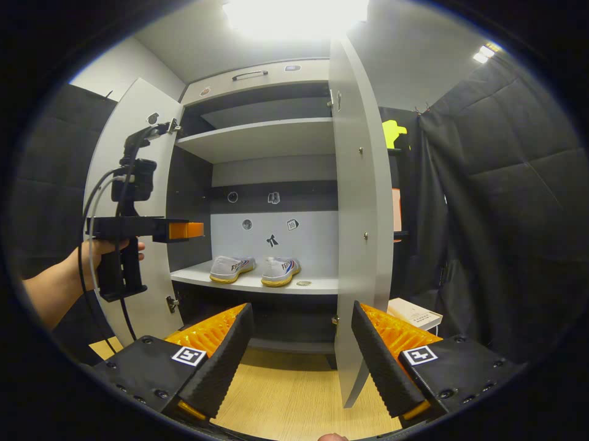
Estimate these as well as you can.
The small box at [415, 313] farther than the spot at [382, 175] by? In mm, please. Answer: 386mm
Has the spot at [153, 263] got more than 200mm of space between it and the camera? Answer: yes
Let me know the depth of the spot at [438, 330]. In mm, please. Answer: 704mm
quick check: the spot at [278, 358] or the spot at [150, 274] closer to cam? Answer: the spot at [150, 274]
Is the spot at [250, 196] less than 1000mm from the camera? Answer: yes
Estimate how far from the lens the spot at [273, 273] is. In mm, please. Answer: 434mm
What's the as-the-crow-flies distance from the small box at [415, 313] to the spot at [278, 358]? In mm, please. Answer: 511mm
